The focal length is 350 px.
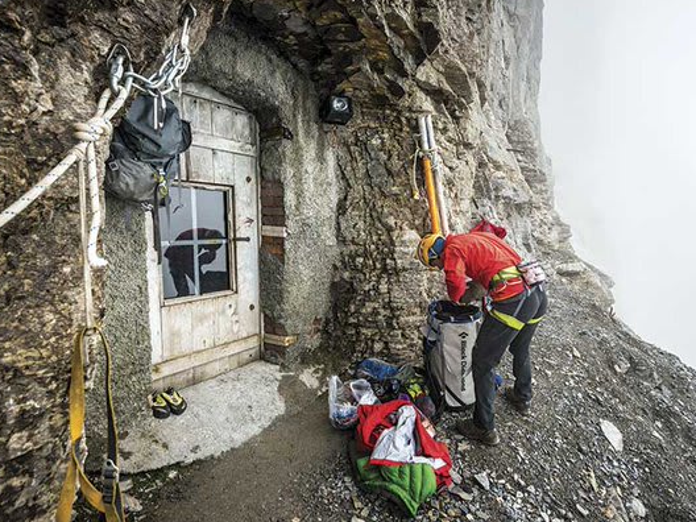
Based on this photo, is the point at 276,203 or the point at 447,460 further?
the point at 276,203

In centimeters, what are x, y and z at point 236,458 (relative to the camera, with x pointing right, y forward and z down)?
(-85, 273, 152)

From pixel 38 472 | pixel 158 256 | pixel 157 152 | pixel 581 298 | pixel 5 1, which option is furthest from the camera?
pixel 581 298

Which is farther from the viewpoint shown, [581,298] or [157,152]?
[581,298]

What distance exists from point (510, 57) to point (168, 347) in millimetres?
16742

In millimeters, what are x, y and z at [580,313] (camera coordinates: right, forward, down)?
(4857, 7181, 1085)

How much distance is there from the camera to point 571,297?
835 cm

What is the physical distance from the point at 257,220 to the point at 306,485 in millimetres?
2501

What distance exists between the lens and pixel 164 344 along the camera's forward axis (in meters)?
3.14

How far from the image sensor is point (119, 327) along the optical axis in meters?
2.61

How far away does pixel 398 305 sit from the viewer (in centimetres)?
413

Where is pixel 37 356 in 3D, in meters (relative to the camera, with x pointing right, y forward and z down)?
(-1.22, 1.42, 0.38)

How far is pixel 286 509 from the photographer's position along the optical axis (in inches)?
93.1

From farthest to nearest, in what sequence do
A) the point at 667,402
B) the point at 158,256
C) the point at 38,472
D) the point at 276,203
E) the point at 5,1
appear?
the point at 667,402 → the point at 276,203 → the point at 158,256 → the point at 38,472 → the point at 5,1

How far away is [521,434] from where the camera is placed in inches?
129

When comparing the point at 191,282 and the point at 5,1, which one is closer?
the point at 5,1

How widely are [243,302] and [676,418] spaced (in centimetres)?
537

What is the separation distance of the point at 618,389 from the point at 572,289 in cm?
557

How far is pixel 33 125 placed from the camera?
138cm

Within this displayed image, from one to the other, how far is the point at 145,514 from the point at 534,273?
3.37 meters

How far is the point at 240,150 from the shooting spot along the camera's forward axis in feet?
11.7

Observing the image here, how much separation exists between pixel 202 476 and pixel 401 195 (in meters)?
3.33

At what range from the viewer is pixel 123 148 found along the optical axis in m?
2.42
